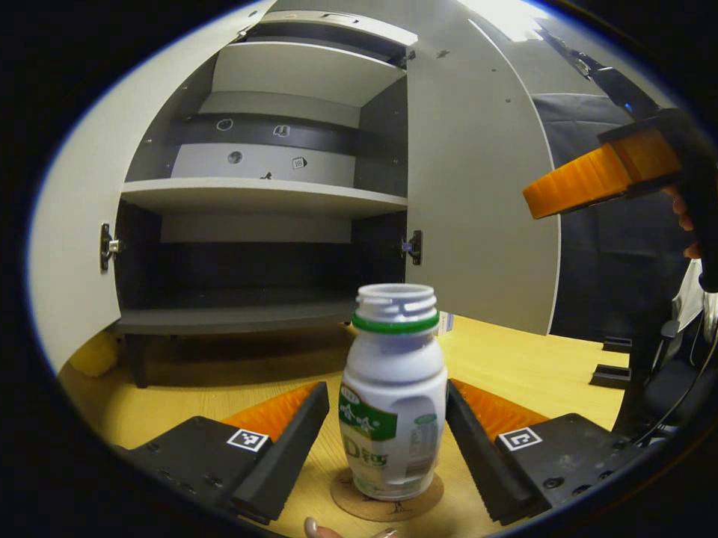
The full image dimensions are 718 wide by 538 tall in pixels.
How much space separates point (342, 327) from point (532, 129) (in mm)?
688

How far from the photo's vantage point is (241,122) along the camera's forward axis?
1.585 ft

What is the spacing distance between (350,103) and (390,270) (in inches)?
25.36

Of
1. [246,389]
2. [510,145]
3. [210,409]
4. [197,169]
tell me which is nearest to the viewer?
[510,145]

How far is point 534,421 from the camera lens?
6.5 cm

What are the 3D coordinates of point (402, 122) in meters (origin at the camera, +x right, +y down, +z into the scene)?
(0.088, -0.373, 0.437)

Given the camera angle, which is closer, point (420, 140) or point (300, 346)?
point (420, 140)

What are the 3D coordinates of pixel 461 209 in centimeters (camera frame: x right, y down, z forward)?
(14.6, -9.8, 31.1)

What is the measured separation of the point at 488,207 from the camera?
270mm

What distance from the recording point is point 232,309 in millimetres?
365

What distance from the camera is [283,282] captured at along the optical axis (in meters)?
0.595

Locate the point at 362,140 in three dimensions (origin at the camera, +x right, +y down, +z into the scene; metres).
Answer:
(0.000, -0.429, 0.615)

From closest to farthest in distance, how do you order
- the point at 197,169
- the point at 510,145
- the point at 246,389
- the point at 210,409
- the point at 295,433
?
1. the point at 295,433
2. the point at 510,145
3. the point at 210,409
4. the point at 246,389
5. the point at 197,169

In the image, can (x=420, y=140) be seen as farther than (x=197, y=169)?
No

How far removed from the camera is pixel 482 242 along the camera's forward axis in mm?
284

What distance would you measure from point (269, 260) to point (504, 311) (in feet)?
1.715

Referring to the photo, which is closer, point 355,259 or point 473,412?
point 473,412

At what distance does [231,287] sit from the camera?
54.0 cm

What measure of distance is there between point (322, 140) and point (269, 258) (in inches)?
16.12

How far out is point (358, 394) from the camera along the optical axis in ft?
0.312

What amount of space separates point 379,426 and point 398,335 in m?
0.053

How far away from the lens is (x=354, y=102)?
60.5 cm

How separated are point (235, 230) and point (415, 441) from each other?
0.586m
